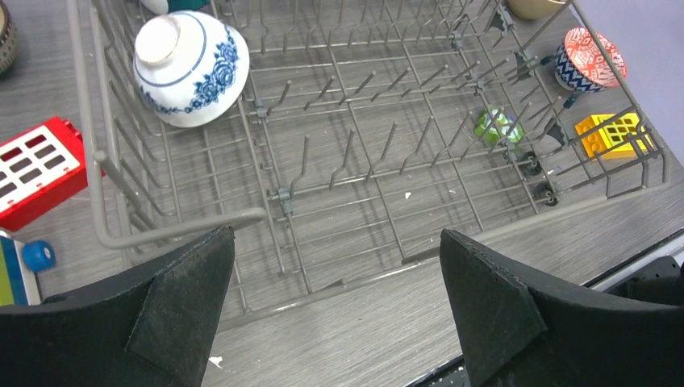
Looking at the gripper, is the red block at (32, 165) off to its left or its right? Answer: left
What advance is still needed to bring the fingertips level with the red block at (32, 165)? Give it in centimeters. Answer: 14.4
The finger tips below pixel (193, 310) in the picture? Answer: no
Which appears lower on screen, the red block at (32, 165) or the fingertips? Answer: the fingertips
